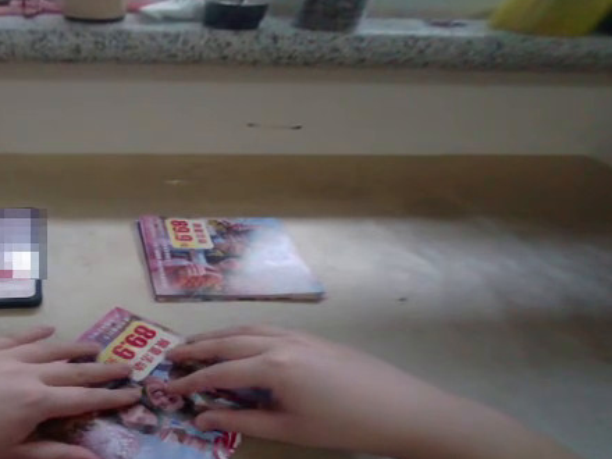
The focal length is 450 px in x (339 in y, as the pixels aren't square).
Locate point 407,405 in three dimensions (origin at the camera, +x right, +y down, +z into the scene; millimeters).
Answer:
(49, 111, 235)

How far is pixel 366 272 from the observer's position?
46.0 cm

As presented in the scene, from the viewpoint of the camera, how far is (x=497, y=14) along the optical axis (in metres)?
0.661

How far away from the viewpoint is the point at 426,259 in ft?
1.658

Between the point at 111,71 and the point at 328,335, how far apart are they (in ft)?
1.517

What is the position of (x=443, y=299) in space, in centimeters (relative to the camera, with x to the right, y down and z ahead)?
(10.7, 8.1, 45.0)

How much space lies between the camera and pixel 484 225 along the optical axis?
1.946ft

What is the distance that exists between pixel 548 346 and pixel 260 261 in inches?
8.72

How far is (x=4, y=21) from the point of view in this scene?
43.2 centimetres

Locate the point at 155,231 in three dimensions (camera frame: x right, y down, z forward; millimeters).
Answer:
(-133, -5, 426)

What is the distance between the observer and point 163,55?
1.598 feet

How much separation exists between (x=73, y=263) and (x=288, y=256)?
196mm

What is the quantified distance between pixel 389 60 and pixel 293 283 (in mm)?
340

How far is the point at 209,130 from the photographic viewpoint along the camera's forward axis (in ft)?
1.979

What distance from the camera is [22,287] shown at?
0.973ft

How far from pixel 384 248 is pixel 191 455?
335 millimetres

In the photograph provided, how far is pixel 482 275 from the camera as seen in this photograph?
50.1 centimetres

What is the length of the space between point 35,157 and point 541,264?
0.536 metres
